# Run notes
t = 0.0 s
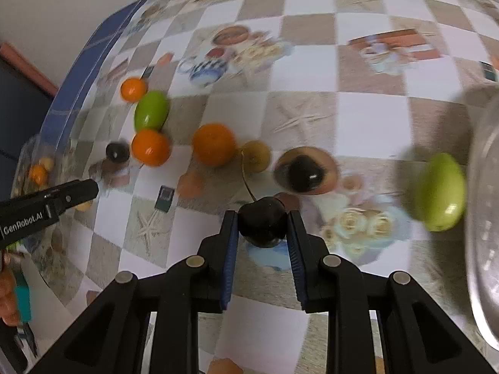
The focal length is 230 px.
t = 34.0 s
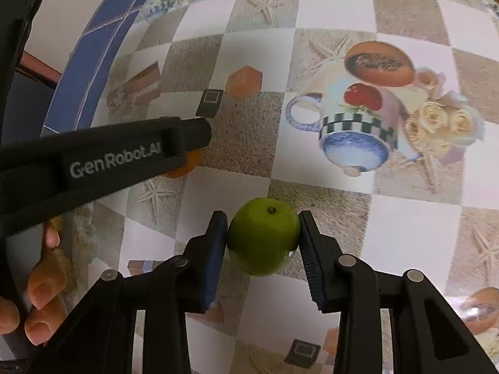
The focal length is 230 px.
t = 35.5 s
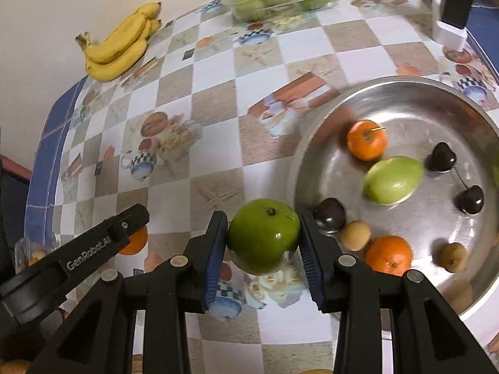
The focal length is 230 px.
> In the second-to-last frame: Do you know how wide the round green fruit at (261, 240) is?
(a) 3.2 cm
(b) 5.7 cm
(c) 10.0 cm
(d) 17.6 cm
a
